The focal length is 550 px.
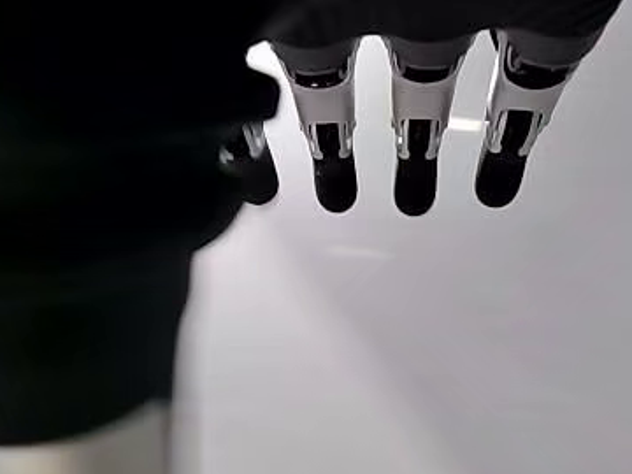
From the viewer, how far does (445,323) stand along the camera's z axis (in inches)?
26.51

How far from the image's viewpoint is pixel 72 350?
0.510 feet

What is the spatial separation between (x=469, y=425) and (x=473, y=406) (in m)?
0.023

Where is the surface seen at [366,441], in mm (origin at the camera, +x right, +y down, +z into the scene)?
(59, 249, 645)

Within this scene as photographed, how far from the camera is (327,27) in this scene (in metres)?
0.083

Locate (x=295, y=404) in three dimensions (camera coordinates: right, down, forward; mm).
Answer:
(-27, 213, 685)

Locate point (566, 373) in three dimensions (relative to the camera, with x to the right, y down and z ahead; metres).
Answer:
(0.289, 0.156, 0.603)

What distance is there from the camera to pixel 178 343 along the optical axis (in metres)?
0.180

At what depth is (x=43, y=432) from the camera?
6.75 inches

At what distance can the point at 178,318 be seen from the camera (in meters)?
0.168

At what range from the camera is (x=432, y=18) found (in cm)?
8.3

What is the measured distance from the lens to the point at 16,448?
0.173 meters

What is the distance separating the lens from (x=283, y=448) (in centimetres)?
66.5

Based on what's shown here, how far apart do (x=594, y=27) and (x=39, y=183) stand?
0.365 feet

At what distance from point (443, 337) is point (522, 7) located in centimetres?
61.9
